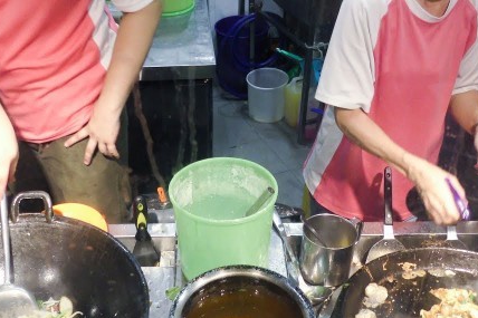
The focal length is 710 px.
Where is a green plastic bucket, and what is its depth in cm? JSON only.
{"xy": [221, 214], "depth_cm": 148.6}
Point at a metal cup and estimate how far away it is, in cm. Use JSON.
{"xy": [328, 251], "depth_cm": 147.8}
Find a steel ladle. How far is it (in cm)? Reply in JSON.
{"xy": [8, 291], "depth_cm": 139.5}
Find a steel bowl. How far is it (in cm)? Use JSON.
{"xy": [223, 291], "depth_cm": 129.7}
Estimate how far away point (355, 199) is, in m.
1.922
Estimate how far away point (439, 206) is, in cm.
149.3
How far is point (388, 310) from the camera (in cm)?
141.2
